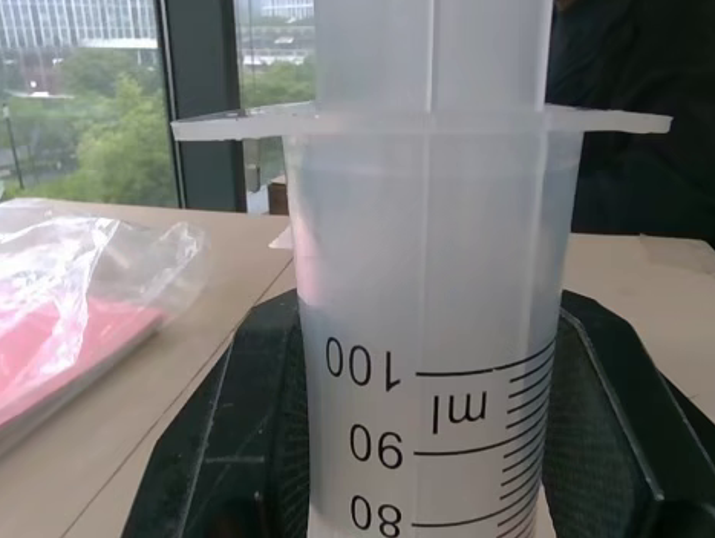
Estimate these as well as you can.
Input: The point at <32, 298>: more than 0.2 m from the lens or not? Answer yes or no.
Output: yes
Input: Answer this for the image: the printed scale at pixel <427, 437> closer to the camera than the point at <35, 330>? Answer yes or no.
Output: yes
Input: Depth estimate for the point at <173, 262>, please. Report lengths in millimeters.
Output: About 400 mm.
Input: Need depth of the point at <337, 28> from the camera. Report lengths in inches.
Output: Somewhere near 2.7 in.
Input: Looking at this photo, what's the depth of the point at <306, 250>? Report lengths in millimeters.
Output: Close to 74 mm.
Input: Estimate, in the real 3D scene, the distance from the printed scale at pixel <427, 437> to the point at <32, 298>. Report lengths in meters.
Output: About 0.349 m apart.
